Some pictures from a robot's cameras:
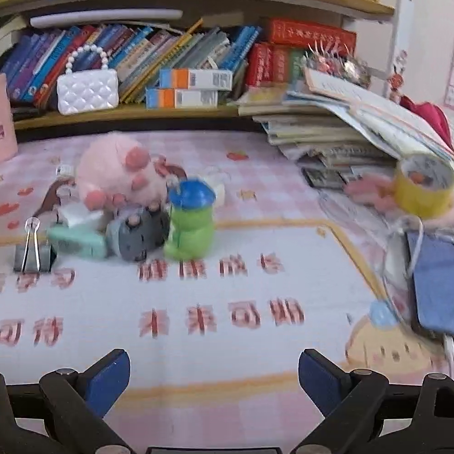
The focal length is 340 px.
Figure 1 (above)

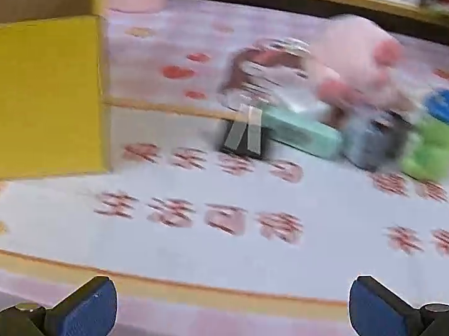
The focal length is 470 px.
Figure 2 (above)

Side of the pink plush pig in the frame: right.
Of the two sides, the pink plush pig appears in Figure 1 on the left.
